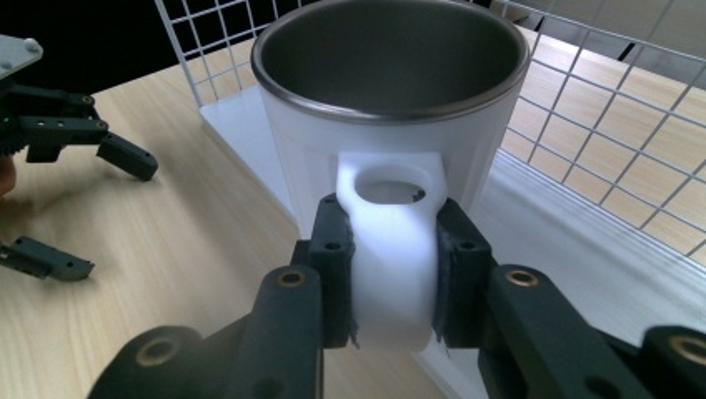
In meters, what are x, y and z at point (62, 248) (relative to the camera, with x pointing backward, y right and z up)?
(-0.243, -0.196, -0.034)

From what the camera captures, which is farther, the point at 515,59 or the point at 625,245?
the point at 625,245

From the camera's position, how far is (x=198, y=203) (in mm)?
266

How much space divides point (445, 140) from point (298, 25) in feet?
0.24

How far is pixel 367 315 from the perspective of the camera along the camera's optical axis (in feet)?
0.25

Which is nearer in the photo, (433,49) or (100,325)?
(433,49)

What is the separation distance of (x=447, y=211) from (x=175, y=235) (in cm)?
21.8

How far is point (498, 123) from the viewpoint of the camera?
90 mm

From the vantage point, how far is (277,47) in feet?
0.37

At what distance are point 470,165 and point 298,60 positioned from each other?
0.08 metres

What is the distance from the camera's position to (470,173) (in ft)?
0.33

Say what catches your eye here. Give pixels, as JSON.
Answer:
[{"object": "white mug", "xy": [392, 107]}]

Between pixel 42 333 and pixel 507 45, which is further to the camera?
pixel 42 333

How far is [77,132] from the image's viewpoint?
245mm

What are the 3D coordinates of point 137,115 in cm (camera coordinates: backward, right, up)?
(-34.7, -20.7, 8.1)

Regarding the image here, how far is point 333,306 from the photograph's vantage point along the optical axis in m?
0.07

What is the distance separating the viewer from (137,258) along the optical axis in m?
0.23

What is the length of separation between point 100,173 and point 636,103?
46.3cm
